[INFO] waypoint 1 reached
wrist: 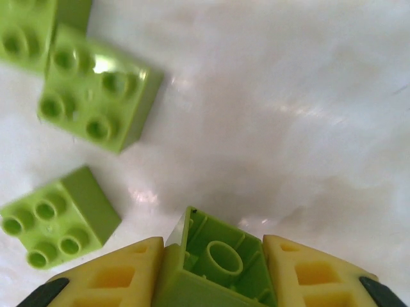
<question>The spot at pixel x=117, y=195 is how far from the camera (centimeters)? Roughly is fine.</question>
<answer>11 centimetres.</answer>
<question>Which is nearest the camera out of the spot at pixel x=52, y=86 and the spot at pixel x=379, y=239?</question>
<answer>The spot at pixel x=52, y=86.</answer>
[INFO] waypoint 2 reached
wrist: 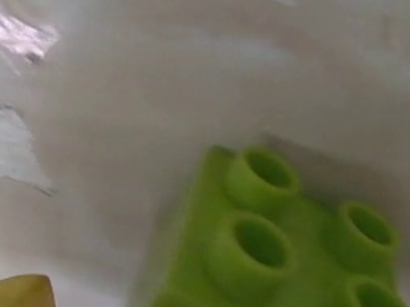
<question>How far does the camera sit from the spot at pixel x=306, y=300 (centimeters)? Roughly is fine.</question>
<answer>8 centimetres.</answer>
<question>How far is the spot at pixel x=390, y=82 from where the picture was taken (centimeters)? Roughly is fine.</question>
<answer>8 centimetres.</answer>
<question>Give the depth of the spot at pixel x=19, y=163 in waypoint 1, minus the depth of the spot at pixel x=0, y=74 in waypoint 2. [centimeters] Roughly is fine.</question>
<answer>2 centimetres.</answer>
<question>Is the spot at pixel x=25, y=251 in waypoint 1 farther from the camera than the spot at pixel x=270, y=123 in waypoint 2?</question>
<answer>Yes.</answer>
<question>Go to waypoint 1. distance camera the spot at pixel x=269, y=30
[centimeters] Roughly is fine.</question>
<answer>9 centimetres.</answer>
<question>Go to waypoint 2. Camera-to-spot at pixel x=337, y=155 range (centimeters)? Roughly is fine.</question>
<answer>9 centimetres.</answer>
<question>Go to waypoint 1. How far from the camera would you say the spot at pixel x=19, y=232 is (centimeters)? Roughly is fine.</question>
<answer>10 centimetres.</answer>
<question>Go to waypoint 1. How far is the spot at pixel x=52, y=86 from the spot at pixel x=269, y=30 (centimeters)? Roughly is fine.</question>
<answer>8 centimetres.</answer>
